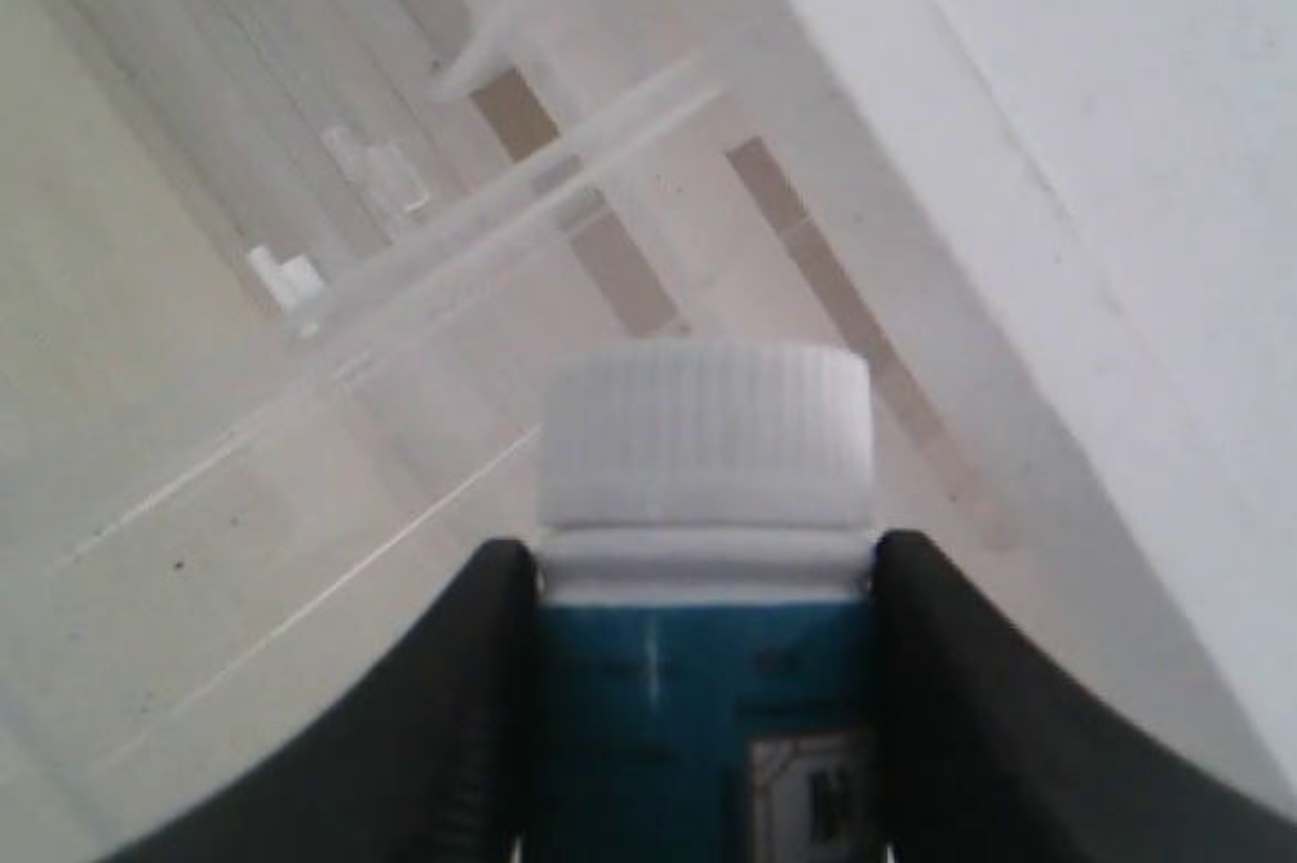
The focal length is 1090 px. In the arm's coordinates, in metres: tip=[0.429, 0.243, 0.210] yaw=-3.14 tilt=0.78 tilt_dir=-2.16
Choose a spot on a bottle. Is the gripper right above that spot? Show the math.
Bottle: at (704, 740)
Where the gripper would land: (700, 612)
Offset right in the picture ≈ -0.011 m
Offset up in the picture ≈ -0.011 m
Picture right, in the arm's axes = (cos(yaw), sin(yaw)) = (cos(-3.14), sin(-3.14)) = (-1.000, -0.002)
Picture up, in the arm's axes = (-sin(yaw), cos(yaw)) = (0.002, -1.000)
Move = offset right · picture right + offset up · picture up = -0.011 · (-1.000, -0.002) + (-0.011) · (0.002, -1.000) = (0.011, 0.011) m
Target = tip + move = (0.429, 0.243) + (0.011, 0.011) = (0.440, 0.254) m
Distance to move = √(0.011² + 0.011²) = 0.016 m
Lined up (within 0.02 m)? 0.016 < 0.02, so yes
